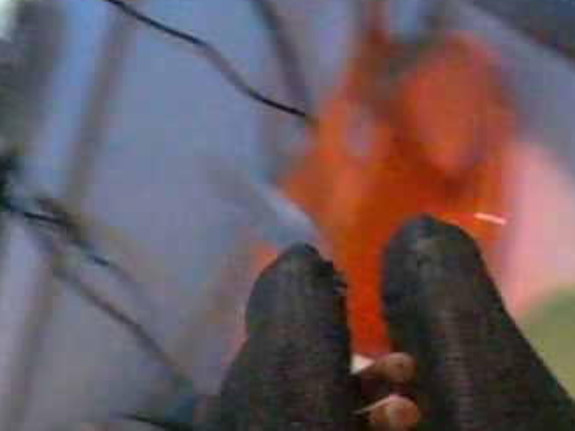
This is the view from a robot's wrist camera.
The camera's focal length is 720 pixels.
Operator: I need to know if the surface at (137, 205) is closer than 400 millimetres to the camera. (yes/no)
Robot: No.
Operator: How far does the surface at (402, 205) lie from the point of view of this shot?
Robot: Approximately 315 millimetres.
Operator: how about the surface at (418, 200), is it farther than 700 millimetres from the camera
(yes/no)
Robot: No.
Operator: Range to the surface at (2, 55)?
Robot: Approximately 452 millimetres.
